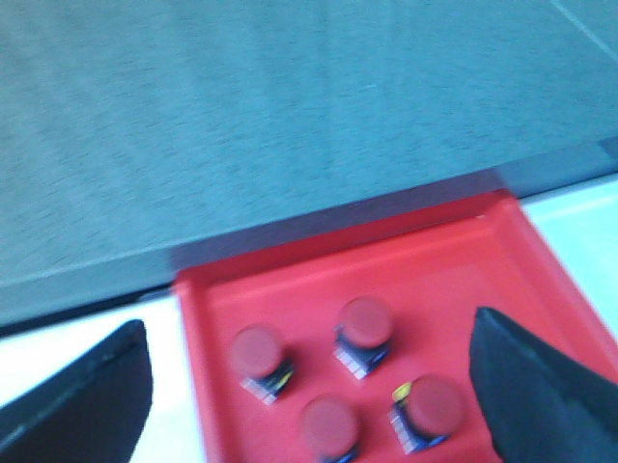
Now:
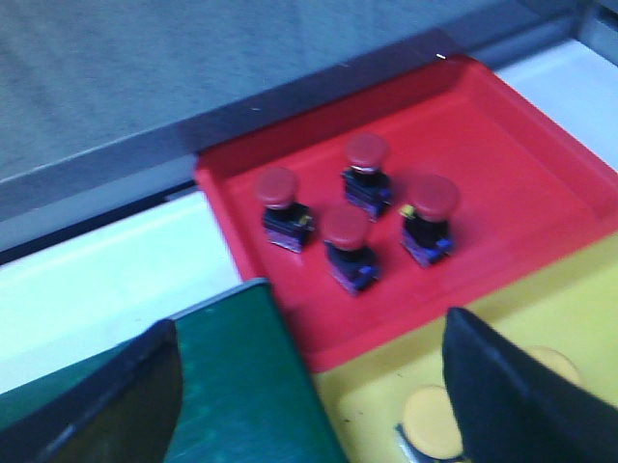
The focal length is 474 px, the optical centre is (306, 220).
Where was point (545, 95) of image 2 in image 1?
[575, 238]
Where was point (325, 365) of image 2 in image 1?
out of view
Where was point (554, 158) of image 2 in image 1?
[574, 339]
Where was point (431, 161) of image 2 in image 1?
[436, 306]
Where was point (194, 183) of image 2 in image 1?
[170, 284]
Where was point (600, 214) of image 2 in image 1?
hidden
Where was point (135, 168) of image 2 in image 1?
[100, 285]
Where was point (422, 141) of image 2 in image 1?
[430, 275]
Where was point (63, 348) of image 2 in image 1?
out of view
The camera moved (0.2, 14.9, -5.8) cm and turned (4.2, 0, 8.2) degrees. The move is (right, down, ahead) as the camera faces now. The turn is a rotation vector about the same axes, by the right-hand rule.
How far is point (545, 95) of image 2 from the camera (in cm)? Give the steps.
Same point in image 1: (575, 238)
Lens distortion: small
With the camera's turn undone = (575, 238) rotated by (-4.2, 0, -8.2) degrees = (578, 234)
Parallax in y = 234 − 95 = 139 px
Pixels from centre = 234 − 220 = 14 px
Depth = (focal length × move down − pixels from centre × move ahead) ÷ parallax = (474 × 14.9 − 14 × (-5.8)) ÷ 139 = (7062.6 − (-81.2)) ÷ 139 = 7143.8 ÷ 139 = 51.4 cm
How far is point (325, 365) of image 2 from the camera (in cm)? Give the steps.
Same point in image 1: out of view, so can't triangulate
Depth by eye ≈ 33.4 cm
